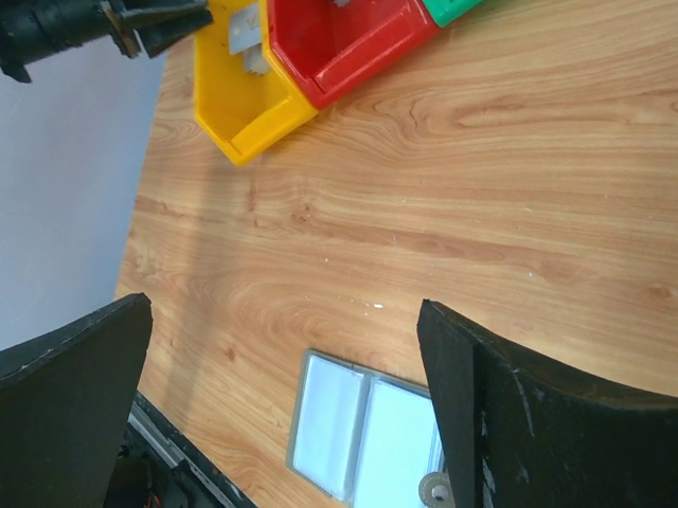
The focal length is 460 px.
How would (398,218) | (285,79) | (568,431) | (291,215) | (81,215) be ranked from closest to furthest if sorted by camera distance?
(568,431) < (398,218) < (285,79) < (291,215) < (81,215)

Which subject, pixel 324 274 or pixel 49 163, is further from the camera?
pixel 49 163

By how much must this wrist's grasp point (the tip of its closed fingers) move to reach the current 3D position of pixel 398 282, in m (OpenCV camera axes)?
(0.063, 0.004, 0.200)

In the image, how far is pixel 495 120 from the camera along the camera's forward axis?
1.040 feet

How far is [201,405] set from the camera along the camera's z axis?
0.50 metres

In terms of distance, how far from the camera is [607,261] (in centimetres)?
26.0

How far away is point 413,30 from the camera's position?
0.33 meters

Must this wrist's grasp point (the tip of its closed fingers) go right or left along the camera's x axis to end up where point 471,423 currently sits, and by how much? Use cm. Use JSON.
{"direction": "right", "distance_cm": 4.8}

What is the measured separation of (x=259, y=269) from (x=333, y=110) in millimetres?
174

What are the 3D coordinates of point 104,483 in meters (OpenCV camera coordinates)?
(-0.058, 0.057, 0.108)

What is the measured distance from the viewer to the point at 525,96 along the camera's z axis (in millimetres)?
305

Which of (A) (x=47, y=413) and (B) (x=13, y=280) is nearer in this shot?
(A) (x=47, y=413)

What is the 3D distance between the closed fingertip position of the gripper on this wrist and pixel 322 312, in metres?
0.25

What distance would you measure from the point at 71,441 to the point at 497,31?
1.142 feet

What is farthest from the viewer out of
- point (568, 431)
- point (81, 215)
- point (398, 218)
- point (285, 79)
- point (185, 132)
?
point (81, 215)

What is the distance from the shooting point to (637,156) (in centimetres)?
25.9

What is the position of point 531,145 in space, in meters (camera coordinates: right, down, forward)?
(0.121, -0.069, 0.298)

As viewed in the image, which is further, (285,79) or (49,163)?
(49,163)

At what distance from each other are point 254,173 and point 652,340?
0.38 metres

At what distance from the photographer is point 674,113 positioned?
25.1 cm

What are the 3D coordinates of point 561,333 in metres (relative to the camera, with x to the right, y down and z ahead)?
(0.126, 0.045, 0.269)

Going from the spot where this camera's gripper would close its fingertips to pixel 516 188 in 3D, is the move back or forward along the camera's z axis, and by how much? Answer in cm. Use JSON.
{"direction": "forward", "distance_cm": 15.2}

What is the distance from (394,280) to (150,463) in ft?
1.31

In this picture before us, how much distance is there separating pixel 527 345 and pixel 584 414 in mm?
234

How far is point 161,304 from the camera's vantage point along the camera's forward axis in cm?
59.8

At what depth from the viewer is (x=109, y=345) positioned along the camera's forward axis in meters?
0.11

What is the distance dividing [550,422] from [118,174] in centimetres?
79.1
